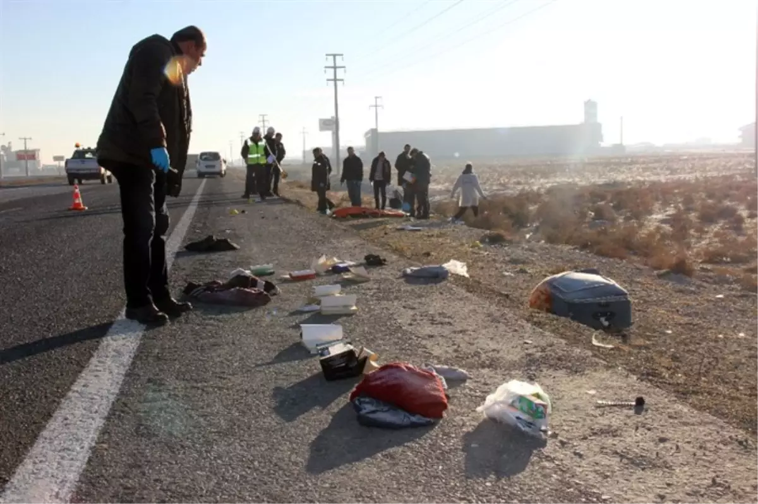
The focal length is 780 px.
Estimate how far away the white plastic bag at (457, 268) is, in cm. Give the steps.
Edges: (441, 264), (467, 270)
Real size ≈ 30.2 cm
Size in the image = sqrt((467 - 441)^2 + (270 - 264)^2) = 27 px
Depth = focal length * real size / size in the image = 780 * 30.2 / 27 = 872.4 cm
